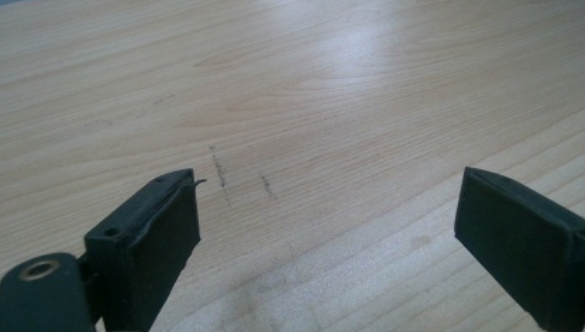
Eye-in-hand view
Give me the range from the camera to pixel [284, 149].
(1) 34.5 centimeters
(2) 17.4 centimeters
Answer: (2)
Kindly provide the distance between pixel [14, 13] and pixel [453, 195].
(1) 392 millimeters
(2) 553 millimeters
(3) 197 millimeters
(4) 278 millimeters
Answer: (1)
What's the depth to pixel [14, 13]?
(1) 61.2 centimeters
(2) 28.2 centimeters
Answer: (2)
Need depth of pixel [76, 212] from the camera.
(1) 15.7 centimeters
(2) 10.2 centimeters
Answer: (1)
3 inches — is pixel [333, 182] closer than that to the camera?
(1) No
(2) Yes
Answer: (1)
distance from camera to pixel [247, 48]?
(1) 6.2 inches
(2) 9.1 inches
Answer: (2)
